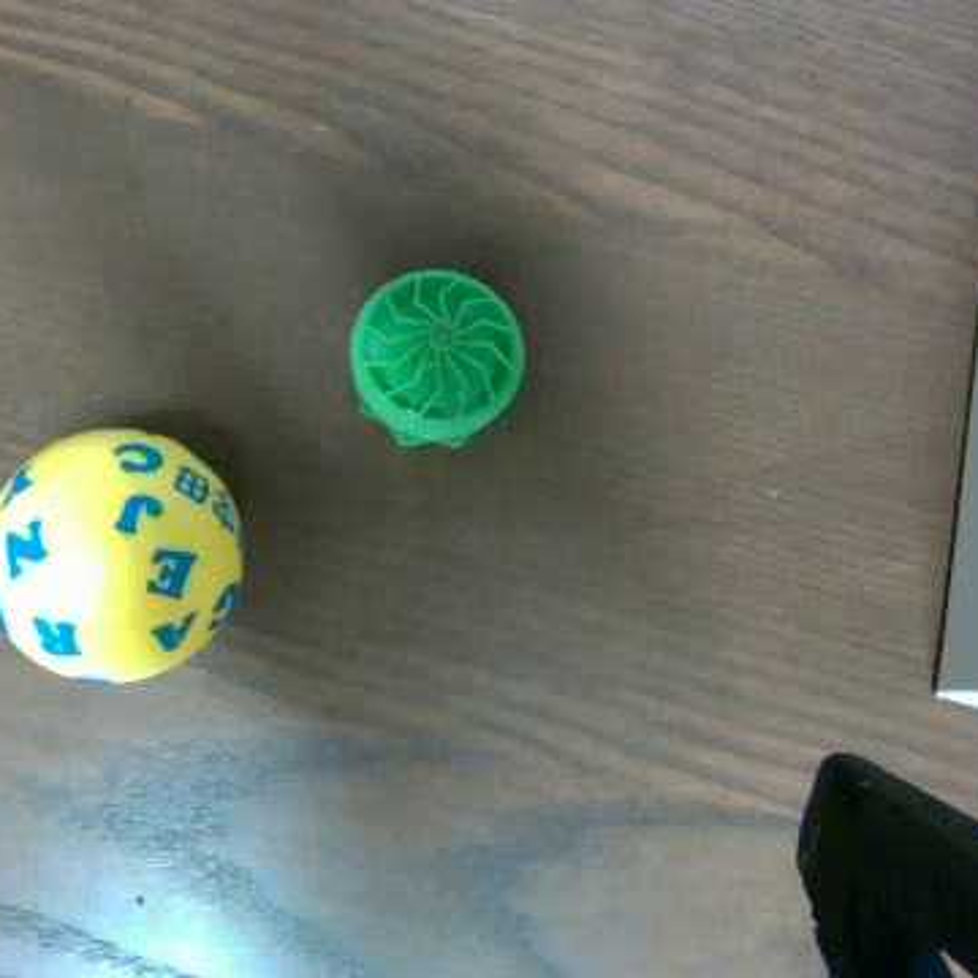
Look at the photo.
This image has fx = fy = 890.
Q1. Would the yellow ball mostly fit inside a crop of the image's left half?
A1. Yes.

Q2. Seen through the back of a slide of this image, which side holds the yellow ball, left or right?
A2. Right.

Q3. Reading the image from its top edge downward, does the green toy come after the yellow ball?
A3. No.

